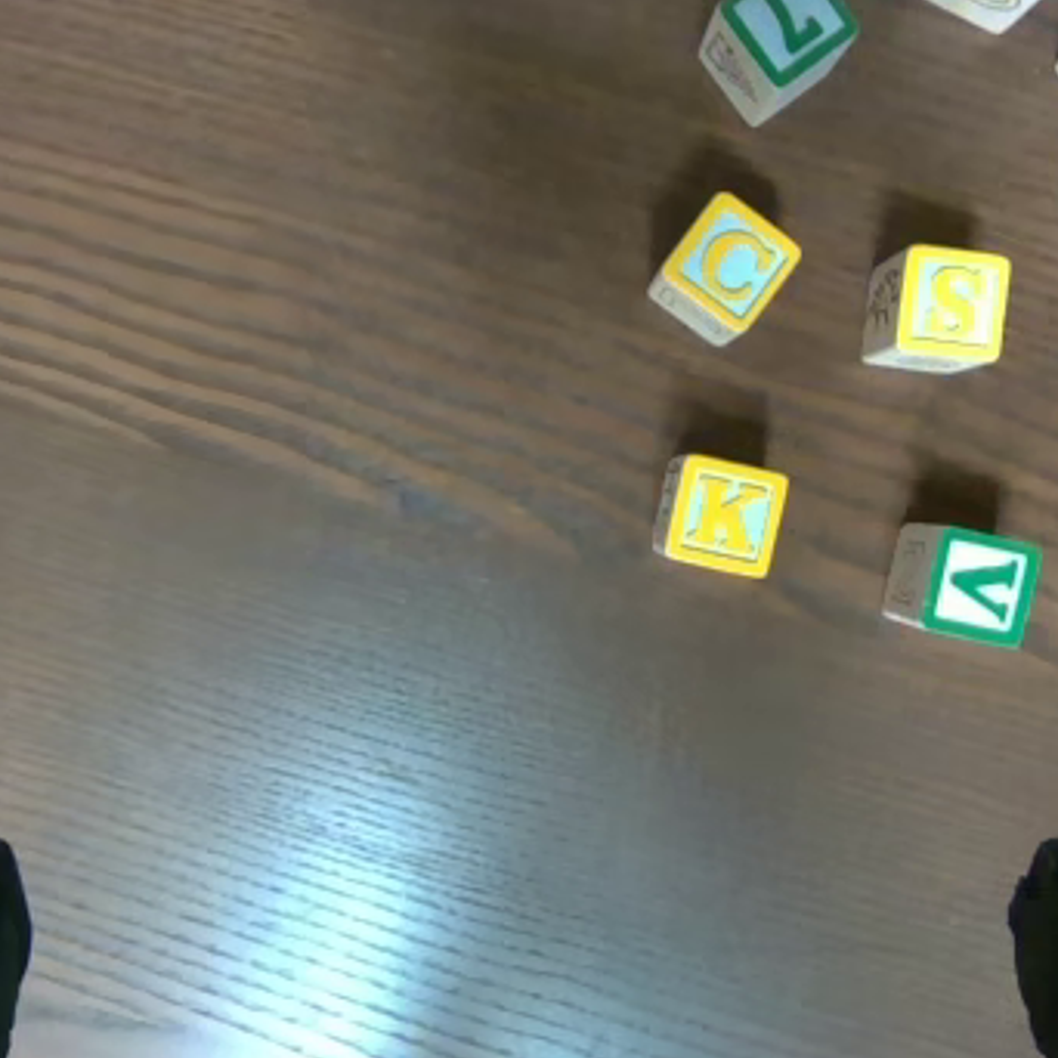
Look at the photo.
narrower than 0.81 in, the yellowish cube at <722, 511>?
no
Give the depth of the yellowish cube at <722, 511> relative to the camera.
11.2 in
